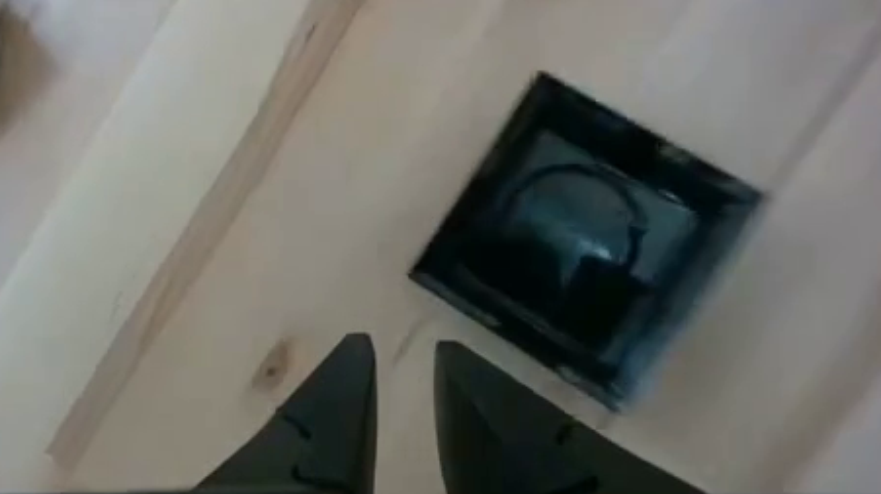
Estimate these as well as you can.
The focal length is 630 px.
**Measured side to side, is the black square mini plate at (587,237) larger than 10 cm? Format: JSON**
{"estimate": false}

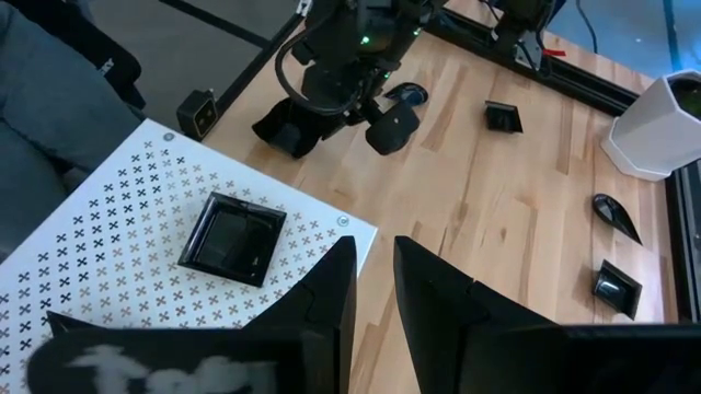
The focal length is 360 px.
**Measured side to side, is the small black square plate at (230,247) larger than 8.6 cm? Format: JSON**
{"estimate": false}

